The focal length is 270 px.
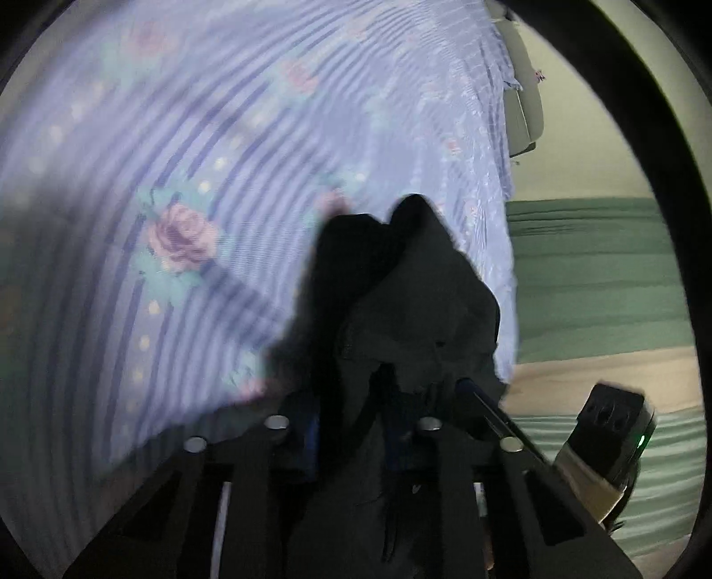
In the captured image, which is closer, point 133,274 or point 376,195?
point 133,274

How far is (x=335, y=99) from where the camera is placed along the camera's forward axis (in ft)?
0.419

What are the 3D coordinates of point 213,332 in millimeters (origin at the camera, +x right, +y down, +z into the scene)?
(-48, 10, 86)

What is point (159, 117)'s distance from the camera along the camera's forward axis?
0.200ft

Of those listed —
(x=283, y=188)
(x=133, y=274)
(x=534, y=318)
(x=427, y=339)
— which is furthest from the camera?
(x=534, y=318)

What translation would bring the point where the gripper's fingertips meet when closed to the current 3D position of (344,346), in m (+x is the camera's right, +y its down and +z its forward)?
(-0.003, -0.016, -0.014)

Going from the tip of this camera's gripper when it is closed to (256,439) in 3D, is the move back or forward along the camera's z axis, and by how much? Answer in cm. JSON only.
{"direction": "back", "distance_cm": 6.2}

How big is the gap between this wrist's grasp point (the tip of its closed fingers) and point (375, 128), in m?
0.155

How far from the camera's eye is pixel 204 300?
0.084 metres

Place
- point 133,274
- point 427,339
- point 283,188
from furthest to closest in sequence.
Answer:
point 427,339, point 283,188, point 133,274

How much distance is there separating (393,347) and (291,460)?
0.277 feet

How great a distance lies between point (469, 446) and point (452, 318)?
11.7 centimetres

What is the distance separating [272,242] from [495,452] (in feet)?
0.356

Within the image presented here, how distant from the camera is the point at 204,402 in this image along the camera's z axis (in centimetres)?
8.3

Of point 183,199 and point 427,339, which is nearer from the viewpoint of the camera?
point 183,199

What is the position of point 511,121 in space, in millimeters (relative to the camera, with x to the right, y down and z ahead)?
(890, -1014, 1097)

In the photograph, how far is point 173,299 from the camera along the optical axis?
0.075 meters

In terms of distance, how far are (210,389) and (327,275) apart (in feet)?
0.232

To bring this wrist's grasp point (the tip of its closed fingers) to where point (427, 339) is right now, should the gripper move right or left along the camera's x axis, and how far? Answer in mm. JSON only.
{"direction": "right", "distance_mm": 45}

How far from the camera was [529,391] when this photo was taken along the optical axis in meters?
1.371

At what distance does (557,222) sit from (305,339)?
241.6 centimetres

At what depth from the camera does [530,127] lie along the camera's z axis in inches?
45.05

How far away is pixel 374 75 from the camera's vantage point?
15.8 centimetres

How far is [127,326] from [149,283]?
0.049 ft

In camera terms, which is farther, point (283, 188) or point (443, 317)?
point (443, 317)

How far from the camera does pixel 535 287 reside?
1.602 metres

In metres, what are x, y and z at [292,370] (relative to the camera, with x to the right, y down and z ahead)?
(-0.026, 0.029, 0.115)
